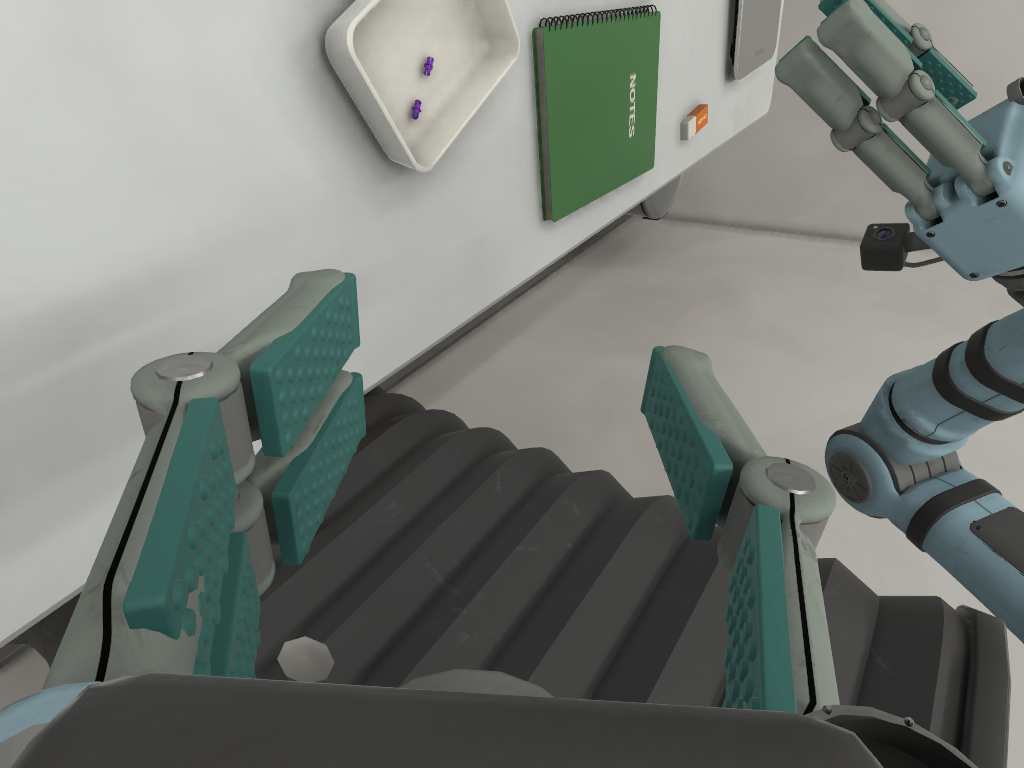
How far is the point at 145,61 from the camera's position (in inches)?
9.89

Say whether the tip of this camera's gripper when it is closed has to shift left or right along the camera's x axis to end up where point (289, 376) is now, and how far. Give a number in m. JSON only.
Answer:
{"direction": "left", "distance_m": 0.036}

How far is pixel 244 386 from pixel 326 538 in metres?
0.277

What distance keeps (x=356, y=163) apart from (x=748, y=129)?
1805 mm

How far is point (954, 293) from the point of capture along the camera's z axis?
147.5 centimetres

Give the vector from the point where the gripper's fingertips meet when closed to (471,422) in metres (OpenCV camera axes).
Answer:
(-0.084, 0.078, 1.113)

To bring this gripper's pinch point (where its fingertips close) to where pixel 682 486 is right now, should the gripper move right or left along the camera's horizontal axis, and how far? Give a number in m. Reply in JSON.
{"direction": "right", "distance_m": 0.036}

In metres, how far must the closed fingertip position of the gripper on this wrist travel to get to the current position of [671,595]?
0.213

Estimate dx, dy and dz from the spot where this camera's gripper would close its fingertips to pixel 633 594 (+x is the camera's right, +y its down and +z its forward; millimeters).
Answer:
(65, 105, 170)

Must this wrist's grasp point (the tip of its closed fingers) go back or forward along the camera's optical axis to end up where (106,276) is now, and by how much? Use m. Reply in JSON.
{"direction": "forward", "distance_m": 0.128}

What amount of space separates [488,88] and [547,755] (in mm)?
420

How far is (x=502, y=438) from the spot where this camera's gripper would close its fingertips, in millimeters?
320

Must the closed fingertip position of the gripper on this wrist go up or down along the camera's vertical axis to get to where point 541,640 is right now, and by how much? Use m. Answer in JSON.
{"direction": "down", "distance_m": 0.120}

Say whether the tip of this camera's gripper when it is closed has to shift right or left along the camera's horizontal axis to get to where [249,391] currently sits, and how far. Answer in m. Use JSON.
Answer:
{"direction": "left", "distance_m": 0.043}

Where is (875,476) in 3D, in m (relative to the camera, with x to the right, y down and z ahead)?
(0.318, 0.081, 0.513)

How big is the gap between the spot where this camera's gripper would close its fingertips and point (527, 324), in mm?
1456

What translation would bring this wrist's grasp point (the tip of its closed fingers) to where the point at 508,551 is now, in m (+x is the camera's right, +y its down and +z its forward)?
(0.000, 0.090, 0.193)

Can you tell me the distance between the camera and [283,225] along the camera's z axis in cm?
32.3

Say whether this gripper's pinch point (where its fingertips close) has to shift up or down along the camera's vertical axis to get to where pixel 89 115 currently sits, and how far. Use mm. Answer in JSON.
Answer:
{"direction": "up", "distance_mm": 113}

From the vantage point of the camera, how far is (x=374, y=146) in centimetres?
35.8
